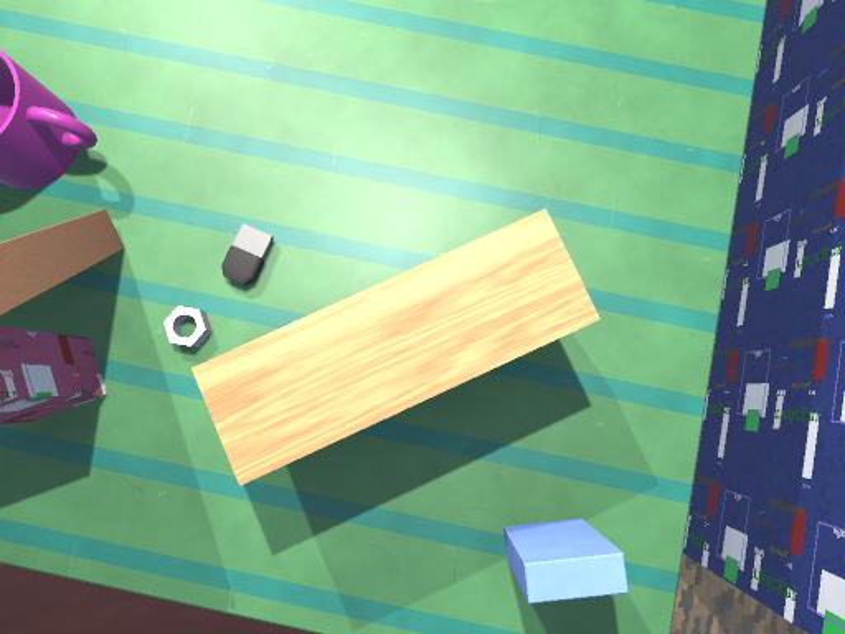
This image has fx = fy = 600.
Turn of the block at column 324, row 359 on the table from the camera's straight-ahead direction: 66 deg
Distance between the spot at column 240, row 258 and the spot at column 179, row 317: 6 cm
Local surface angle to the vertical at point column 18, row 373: 0 deg
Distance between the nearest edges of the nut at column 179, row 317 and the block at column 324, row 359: 4 cm
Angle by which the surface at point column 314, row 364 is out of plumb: 90 deg
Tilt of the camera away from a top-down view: 7 deg
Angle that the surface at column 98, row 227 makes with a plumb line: 0 deg
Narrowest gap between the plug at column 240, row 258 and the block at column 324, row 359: 6 cm
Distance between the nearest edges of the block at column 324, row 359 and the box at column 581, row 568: 10 cm
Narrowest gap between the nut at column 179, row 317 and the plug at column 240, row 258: 3 cm
